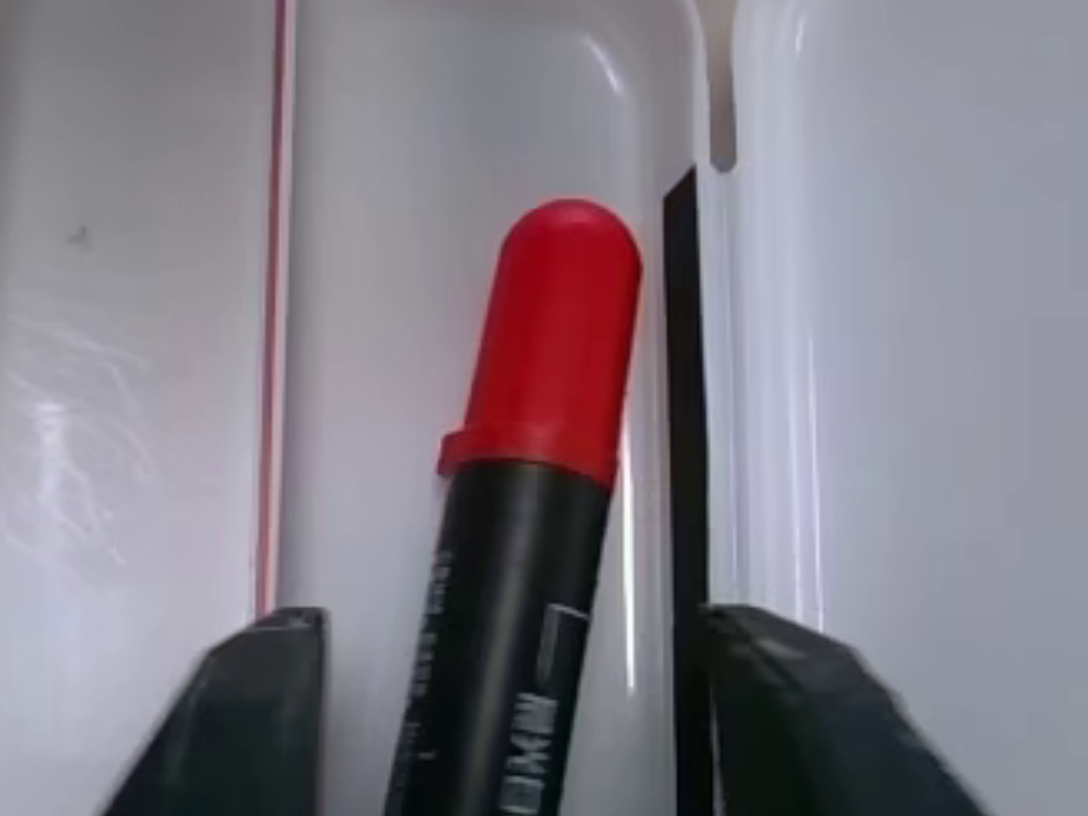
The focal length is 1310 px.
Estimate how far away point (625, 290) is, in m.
0.14
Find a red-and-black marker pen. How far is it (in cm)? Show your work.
Pixel: (499, 648)
Edge pixels: (412, 676), (575, 705)
Apparent size = sqrt((575 - 412)**2 + (705 - 676)**2) = 166 px
True size ~ 1.6 cm
Distance from the camera = focal length * true size / apparent size = 1310 * 1.6 / 166 = 12.6 cm
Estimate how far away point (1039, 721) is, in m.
0.12
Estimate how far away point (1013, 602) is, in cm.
12.3
